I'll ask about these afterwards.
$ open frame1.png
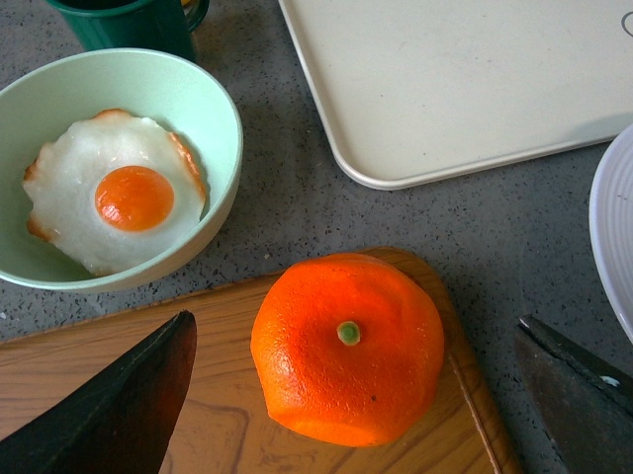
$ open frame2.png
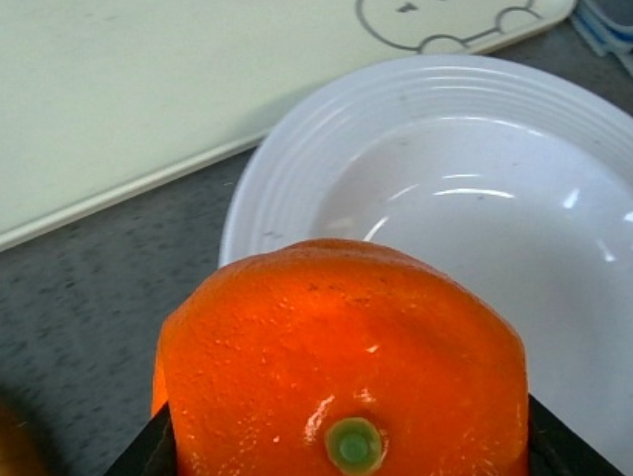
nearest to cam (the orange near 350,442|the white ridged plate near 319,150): The orange.
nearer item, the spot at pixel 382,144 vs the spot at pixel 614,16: The spot at pixel 382,144.
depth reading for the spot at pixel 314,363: 3.3 inches.
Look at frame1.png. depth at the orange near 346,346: 5.1 inches.
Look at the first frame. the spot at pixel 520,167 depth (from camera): 9.7 inches.
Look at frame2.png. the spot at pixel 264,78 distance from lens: 11.3 inches.
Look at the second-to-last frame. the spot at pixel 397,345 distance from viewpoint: 5.2 inches.
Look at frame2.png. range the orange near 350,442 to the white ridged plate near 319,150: 6.4 inches.
